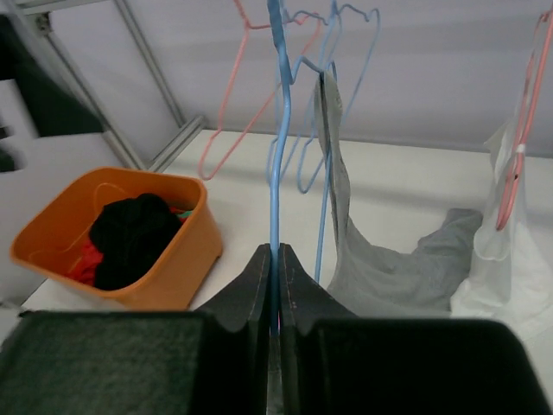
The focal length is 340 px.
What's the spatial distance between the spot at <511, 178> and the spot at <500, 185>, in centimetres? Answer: 1.4
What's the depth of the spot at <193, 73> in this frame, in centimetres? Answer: 101.8
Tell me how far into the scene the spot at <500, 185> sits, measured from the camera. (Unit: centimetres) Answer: 40.5
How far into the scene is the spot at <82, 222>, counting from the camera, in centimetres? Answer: 80.7
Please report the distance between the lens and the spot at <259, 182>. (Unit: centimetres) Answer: 88.7
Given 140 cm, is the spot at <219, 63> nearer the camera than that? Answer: Yes.
